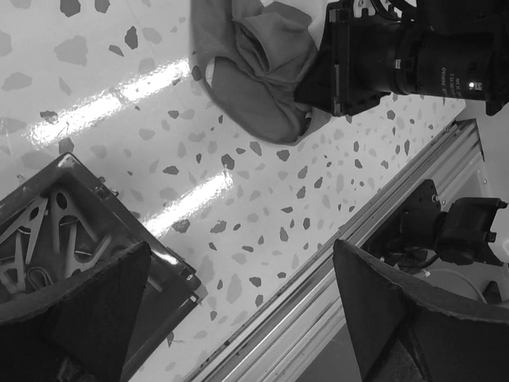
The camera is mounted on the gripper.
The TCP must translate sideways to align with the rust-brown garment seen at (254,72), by 5 mm to the right.
